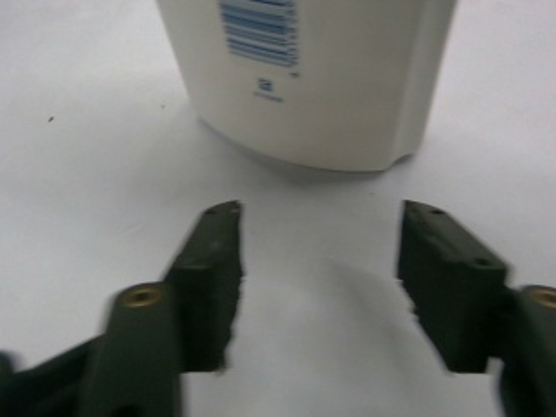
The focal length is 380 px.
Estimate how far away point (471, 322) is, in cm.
7.0
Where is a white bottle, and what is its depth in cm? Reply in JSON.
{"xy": [310, 72], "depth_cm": 10.9}
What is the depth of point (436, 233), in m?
0.082
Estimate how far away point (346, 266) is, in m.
0.133
